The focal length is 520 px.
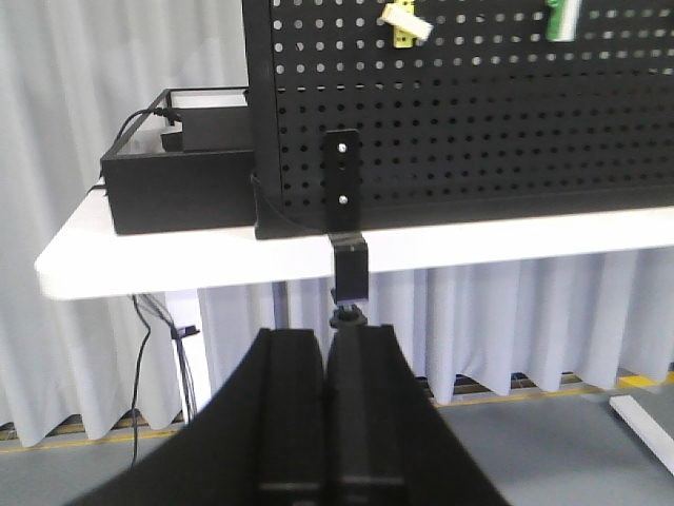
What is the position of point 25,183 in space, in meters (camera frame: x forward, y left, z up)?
(1.106, 0.634, 0.100)

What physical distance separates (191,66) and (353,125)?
0.785 meters

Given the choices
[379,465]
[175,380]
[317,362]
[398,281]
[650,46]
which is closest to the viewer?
[379,465]

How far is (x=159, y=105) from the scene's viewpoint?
0.686m

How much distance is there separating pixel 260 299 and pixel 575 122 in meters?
0.918

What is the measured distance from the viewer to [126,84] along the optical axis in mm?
1114

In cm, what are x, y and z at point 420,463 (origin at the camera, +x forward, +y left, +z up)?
(7.3, -1.3, -3.2)

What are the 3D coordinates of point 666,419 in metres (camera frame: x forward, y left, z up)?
(1.422, -0.931, -0.513)

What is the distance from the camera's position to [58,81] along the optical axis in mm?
1096

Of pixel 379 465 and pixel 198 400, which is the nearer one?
pixel 379 465

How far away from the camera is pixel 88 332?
1.273 meters

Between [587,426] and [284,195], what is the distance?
52.16 inches

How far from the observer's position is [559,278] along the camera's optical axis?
1.355m

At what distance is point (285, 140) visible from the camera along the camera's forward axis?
42.9 cm

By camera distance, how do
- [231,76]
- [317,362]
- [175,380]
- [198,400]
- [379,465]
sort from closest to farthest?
[379,465], [317,362], [198,400], [231,76], [175,380]

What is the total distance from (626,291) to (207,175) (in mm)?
1302

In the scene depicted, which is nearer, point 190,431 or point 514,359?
point 190,431

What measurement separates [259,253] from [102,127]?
811mm

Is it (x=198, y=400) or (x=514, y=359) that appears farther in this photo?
(x=514, y=359)

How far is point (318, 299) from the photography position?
1.304 metres

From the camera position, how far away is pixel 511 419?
143.4cm

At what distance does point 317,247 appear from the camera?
45.0 cm

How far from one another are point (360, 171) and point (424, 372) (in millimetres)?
1145
